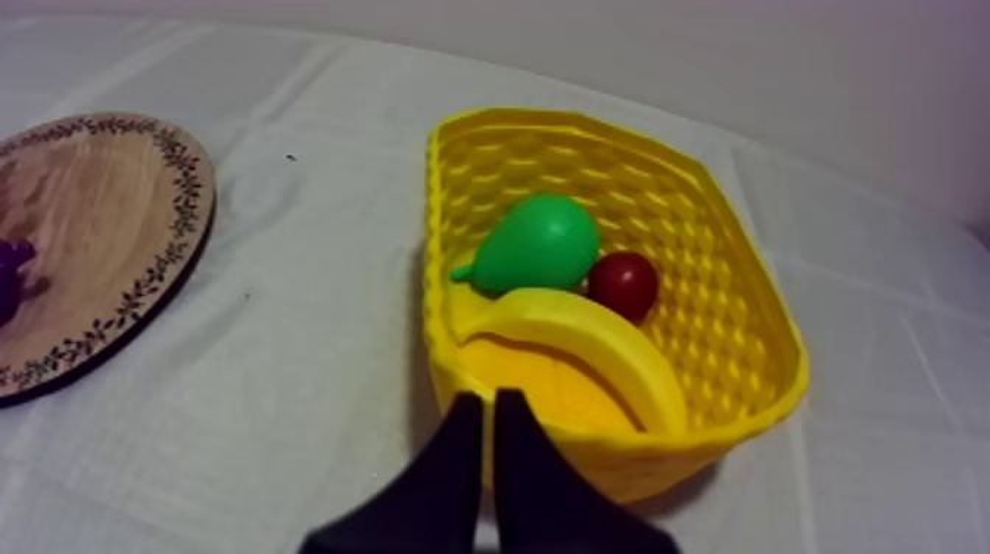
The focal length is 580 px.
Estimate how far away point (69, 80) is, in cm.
44.3
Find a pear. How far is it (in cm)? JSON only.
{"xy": [538, 252], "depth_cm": 33.3}
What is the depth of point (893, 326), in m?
0.44
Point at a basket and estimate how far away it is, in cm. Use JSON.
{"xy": [510, 152], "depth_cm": 34.0}
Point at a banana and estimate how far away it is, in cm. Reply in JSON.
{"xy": [551, 318], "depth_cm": 32.3}
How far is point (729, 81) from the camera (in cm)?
58.7
